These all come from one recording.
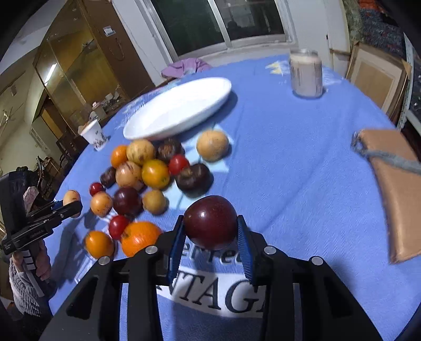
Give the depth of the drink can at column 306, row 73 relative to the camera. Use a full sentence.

Relative to the camera, the drink can at column 306, row 73 sits at a depth of 0.20 m.

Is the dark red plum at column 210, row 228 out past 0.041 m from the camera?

Yes.

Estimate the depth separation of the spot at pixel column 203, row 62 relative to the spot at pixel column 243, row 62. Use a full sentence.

The distance from the camera to the spot at pixel column 203, row 62 exceeds that to the spot at pixel column 243, row 62 by 0.46 m.

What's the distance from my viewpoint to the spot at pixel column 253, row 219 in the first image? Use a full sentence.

By my estimate, the spot at pixel column 253, row 219 in the first image is 0.14 m from the camera.

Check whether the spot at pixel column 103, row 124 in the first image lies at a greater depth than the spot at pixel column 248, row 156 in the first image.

Yes.

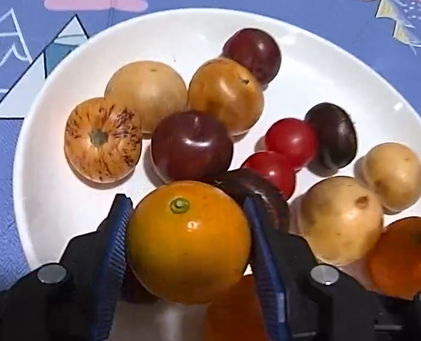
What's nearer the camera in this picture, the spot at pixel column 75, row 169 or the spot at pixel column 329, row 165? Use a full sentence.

Looking at the spot at pixel column 75, row 169 and the spot at pixel column 329, row 165, the camera sits closer to the spot at pixel column 75, row 169.

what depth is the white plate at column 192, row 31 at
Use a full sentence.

The distance between the lens and the white plate at column 192, row 31 is 0.24 m.

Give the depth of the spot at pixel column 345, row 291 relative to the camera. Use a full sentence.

The depth of the spot at pixel column 345, row 291 is 0.08 m.

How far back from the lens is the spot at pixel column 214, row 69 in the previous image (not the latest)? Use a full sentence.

The distance between the camera and the spot at pixel column 214, row 69 in the previous image (not the latest) comes out to 0.51 m.

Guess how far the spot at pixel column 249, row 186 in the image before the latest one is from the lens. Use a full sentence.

Looking through the camera, the spot at pixel column 249, row 186 in the image before the latest one is about 0.17 m away.

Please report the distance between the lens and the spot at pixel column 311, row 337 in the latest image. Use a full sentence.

The image puts the spot at pixel column 311, row 337 in the latest image at a depth of 0.07 m.

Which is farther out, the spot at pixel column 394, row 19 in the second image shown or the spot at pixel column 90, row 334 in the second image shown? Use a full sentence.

Of the spot at pixel column 394, row 19 in the second image shown and the spot at pixel column 90, row 334 in the second image shown, the one farther from the camera is the spot at pixel column 394, row 19 in the second image shown.

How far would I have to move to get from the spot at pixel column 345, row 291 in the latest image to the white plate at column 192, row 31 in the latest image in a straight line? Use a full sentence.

Measured point to point, the spot at pixel column 345, row 291 in the latest image and the white plate at column 192, row 31 in the latest image are 0.21 m apart.

